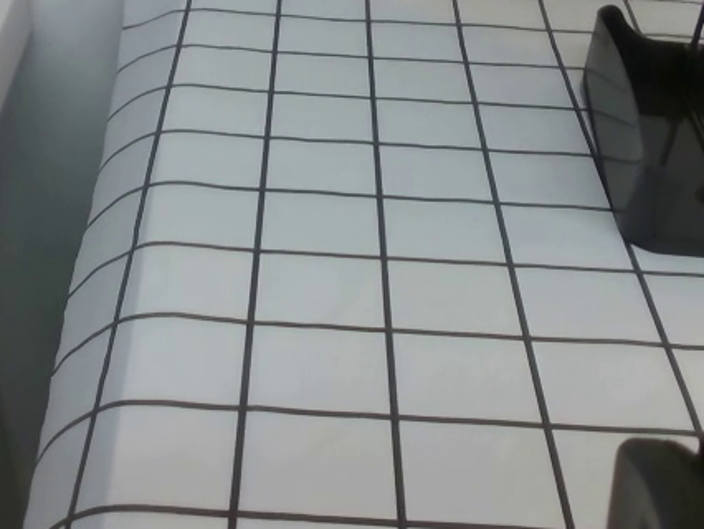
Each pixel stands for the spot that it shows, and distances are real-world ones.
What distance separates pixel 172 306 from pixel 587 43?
30.6 cm

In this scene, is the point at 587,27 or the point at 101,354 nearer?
the point at 101,354

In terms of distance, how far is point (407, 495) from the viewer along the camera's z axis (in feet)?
1.01

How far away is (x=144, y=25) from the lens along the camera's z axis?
53.5cm

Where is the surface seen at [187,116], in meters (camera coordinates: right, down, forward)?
(-0.077, -0.070, 0.466)

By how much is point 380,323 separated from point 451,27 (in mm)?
251

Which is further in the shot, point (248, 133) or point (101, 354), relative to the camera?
point (248, 133)

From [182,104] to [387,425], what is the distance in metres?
0.21

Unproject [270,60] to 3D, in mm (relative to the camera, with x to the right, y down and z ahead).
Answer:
(-42, -106, 513)

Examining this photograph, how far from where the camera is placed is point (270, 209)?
0.41 m

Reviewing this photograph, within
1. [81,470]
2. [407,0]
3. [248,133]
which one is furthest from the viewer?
[407,0]

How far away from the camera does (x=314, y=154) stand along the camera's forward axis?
448 mm

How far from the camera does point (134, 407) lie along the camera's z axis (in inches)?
12.82

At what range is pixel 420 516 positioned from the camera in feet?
0.99

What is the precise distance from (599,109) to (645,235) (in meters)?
0.10

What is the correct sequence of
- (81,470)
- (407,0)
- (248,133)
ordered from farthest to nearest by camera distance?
1. (407,0)
2. (248,133)
3. (81,470)

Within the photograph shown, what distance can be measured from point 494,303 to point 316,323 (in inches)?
2.69

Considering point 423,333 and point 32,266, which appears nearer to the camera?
point 423,333

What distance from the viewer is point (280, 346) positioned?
13.87 inches

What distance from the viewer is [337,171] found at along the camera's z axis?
1.445 feet

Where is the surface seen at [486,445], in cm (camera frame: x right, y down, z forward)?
(4.3, 5.8, 32.3)

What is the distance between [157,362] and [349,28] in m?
0.27

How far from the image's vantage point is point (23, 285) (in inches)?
28.10
